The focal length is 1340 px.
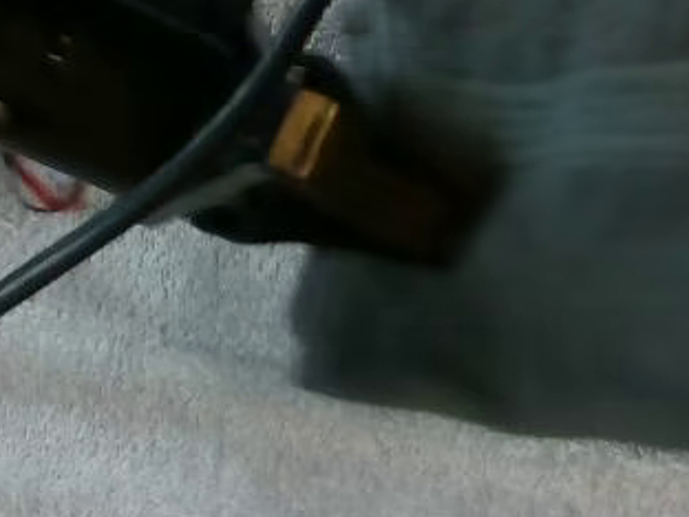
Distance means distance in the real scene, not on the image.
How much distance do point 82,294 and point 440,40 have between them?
0.15 metres

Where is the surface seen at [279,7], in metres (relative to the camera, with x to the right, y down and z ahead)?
(-0.021, -0.083, 0.451)

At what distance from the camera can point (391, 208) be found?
1.223 ft

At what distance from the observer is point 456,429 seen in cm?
39.1

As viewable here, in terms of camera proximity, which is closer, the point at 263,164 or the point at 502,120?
the point at 263,164

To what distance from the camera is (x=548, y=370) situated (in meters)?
0.38

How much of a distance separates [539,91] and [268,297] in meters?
0.11

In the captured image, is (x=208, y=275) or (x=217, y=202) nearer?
(x=217, y=202)

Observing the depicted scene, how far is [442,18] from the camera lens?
16.67 inches

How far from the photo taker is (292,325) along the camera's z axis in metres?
0.42

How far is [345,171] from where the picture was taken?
1.138ft

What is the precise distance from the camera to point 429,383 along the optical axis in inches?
15.60

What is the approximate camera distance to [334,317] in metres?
0.41

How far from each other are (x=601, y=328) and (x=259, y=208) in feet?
0.34

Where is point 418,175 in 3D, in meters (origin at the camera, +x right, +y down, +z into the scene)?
(0.021, -0.024, 0.388)

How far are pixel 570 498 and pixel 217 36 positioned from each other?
15.9cm

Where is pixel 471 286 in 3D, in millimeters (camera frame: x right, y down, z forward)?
(38, 8, 396)

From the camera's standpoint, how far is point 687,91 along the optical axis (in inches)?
15.14

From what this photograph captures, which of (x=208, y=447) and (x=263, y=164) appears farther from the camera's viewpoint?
(x=208, y=447)

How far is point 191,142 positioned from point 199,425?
0.13 m

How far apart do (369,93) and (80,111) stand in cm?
12.6
